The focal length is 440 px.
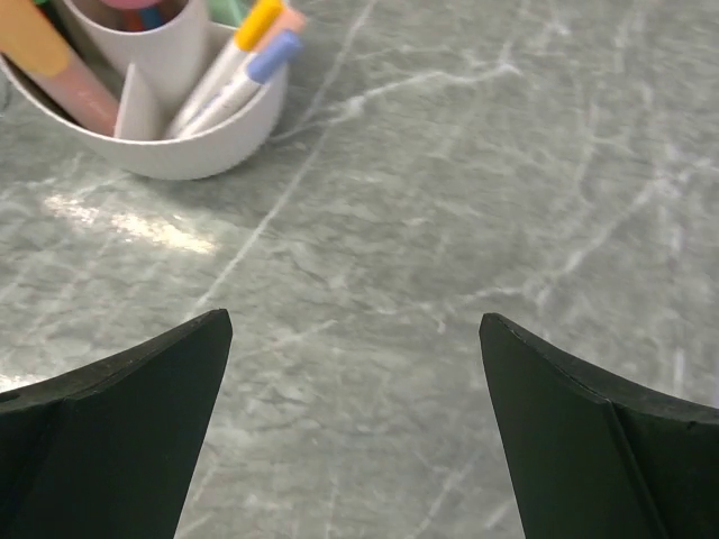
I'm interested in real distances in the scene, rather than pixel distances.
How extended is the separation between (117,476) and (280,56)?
8.15 inches

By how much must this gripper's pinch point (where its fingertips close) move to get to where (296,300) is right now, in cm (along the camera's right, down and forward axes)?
(-4.7, 0.6, 17.5)

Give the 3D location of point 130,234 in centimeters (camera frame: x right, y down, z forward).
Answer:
(-16.5, -2.3, 30.7)

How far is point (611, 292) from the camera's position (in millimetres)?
375

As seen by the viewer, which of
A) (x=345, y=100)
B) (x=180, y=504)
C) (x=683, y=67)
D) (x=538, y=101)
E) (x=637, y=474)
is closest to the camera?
(x=637, y=474)

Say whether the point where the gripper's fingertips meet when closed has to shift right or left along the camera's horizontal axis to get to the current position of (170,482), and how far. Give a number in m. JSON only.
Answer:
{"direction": "left", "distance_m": 0.043}

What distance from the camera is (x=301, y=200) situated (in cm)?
33.2

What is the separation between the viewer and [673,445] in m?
0.055

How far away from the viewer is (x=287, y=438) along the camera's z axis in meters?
0.314

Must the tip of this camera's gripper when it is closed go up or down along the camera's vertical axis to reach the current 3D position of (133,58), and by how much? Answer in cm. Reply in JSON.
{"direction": "up", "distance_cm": 12.1}

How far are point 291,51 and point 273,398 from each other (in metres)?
0.224

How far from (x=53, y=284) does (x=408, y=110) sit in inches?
11.28

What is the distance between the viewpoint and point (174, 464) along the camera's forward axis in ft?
0.357

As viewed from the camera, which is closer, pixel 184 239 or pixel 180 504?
pixel 180 504

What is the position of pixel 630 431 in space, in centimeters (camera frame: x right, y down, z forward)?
(3.8, 2.4, 6.4)

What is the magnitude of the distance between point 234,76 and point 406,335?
210 millimetres

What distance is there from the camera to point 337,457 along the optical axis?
319mm

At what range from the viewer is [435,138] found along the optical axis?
0.357 meters

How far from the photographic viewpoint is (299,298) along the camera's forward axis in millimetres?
324

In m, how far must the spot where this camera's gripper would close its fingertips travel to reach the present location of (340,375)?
0.187

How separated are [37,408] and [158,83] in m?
0.221

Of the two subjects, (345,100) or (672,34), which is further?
(672,34)

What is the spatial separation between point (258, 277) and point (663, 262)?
1.140 feet

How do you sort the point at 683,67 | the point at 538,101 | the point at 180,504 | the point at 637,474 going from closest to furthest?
the point at 637,474 < the point at 180,504 < the point at 538,101 < the point at 683,67

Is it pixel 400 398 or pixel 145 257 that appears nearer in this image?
pixel 145 257

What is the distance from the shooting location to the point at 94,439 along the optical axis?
78mm

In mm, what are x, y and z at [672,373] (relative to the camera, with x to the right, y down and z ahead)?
(264, 92, 379)
